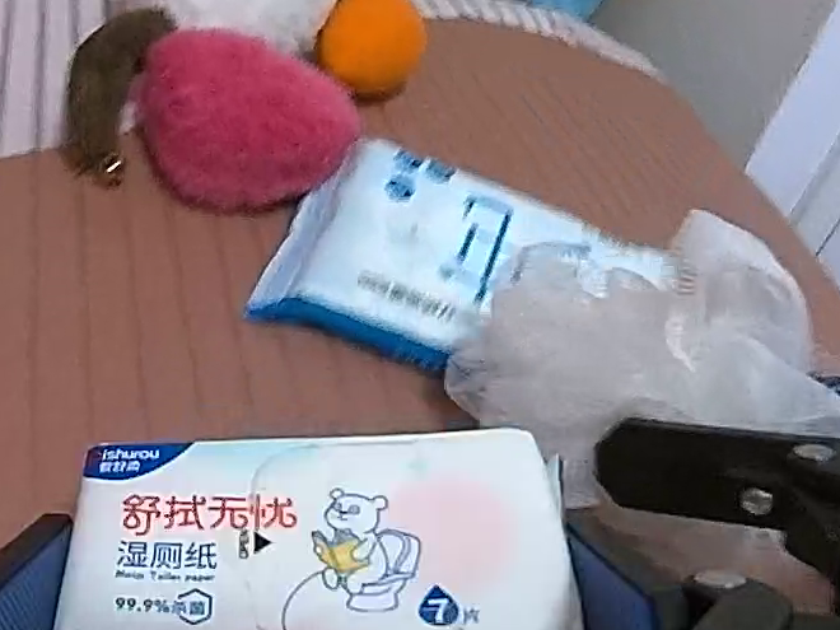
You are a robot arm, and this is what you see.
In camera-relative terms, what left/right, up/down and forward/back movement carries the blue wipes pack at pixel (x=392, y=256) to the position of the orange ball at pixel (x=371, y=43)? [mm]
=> left 0 mm; up 79 mm; forward 72 mm
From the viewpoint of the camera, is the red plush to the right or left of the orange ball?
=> left
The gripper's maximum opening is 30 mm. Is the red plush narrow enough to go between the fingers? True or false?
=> false
